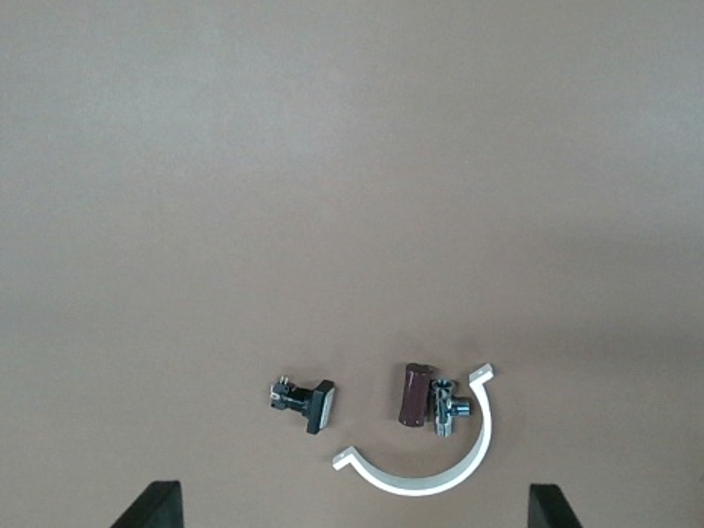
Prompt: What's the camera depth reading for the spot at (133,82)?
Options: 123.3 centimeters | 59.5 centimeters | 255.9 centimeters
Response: 59.5 centimeters

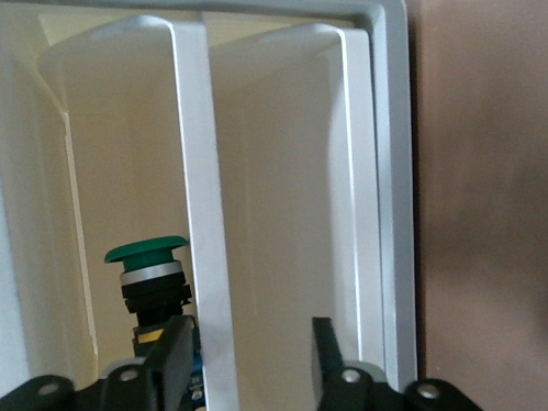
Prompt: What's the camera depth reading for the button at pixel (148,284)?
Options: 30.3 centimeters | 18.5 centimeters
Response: 18.5 centimeters

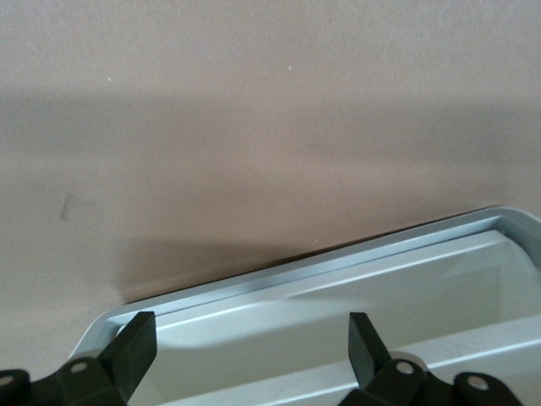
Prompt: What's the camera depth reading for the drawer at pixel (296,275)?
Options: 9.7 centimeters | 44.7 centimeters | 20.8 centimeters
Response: 20.8 centimeters

